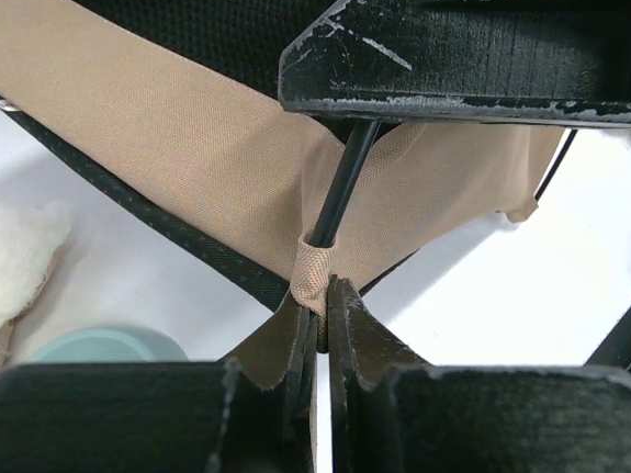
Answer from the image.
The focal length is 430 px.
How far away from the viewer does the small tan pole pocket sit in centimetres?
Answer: ~11.8 cm.
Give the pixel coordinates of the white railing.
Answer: White railing not visible.
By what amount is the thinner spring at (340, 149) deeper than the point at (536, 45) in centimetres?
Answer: No thinner spring visible.
